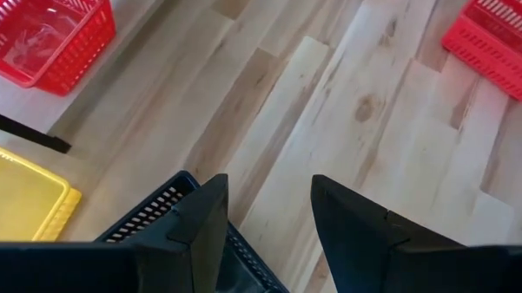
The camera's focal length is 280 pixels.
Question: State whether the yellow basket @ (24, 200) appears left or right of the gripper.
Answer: left

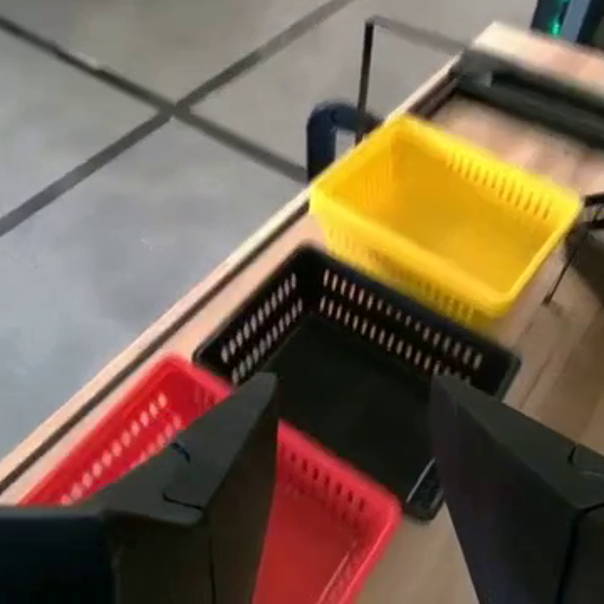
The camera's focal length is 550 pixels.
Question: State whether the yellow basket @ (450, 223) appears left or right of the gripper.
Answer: right

